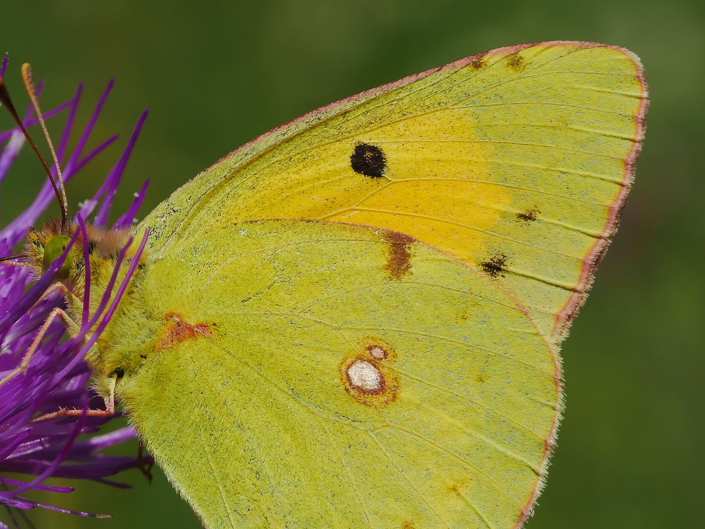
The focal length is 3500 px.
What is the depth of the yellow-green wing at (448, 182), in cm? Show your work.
Opposite edges: (156, 207), (586, 297)
Physical size ≈ 2.1 cm
Size in the image = √((586 − 156)² + (297 − 207)²) = 439 px
Distance = focal length × physical size / size in the image = 3500 × 2.1 / 439 = 16.7 cm
